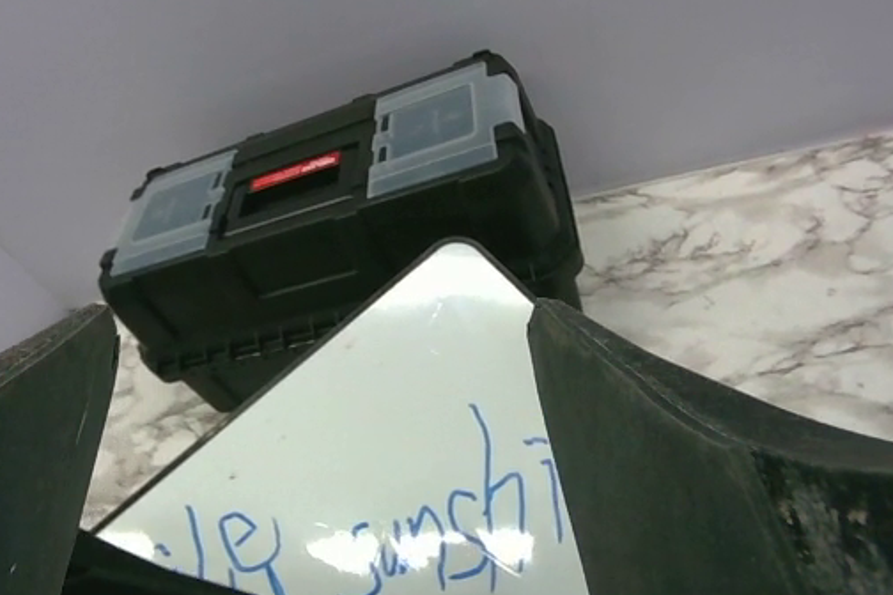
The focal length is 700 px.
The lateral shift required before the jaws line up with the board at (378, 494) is 25 mm right.
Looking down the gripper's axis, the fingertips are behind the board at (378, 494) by 76 mm.
